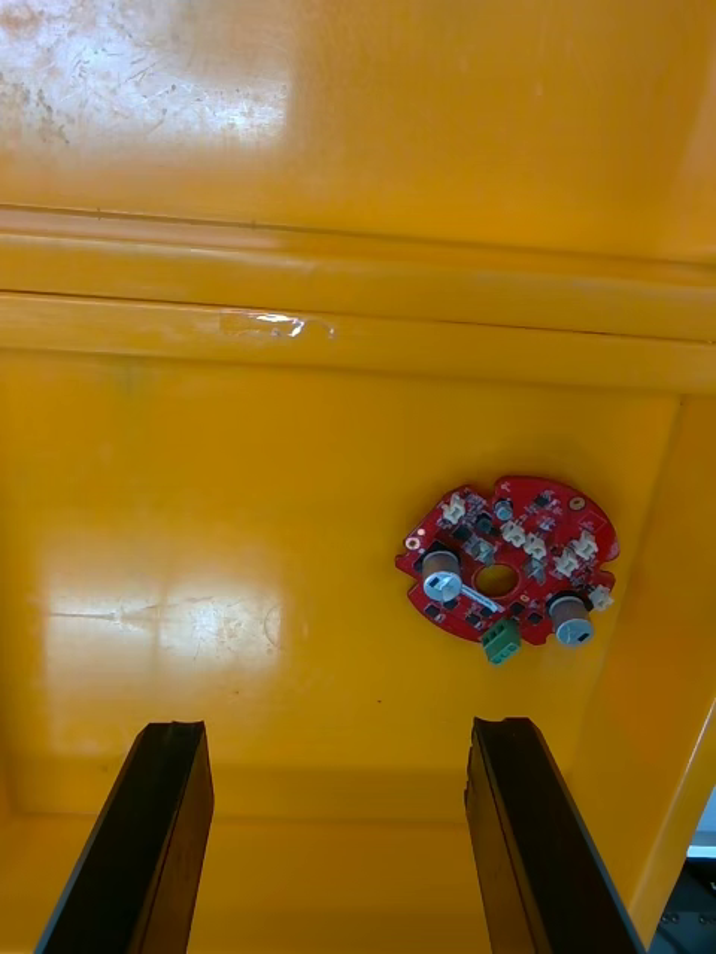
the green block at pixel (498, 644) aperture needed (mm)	18
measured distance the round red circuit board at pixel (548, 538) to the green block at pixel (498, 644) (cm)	6
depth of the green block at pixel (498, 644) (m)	0.26
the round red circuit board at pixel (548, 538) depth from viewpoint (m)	0.24
